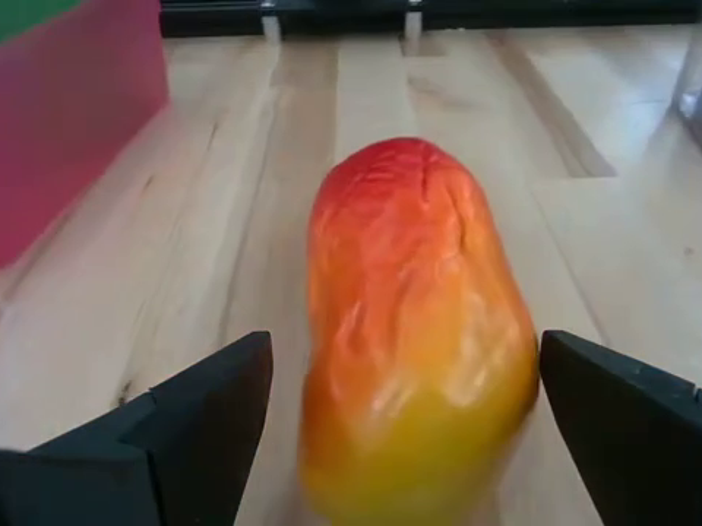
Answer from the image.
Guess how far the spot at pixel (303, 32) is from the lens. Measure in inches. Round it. 14
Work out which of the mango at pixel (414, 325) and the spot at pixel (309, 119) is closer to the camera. mango at pixel (414, 325)
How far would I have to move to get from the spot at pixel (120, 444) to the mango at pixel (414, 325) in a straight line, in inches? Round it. 2
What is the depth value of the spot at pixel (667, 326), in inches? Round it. 6
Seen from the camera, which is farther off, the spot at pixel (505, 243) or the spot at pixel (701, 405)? spot at pixel (505, 243)
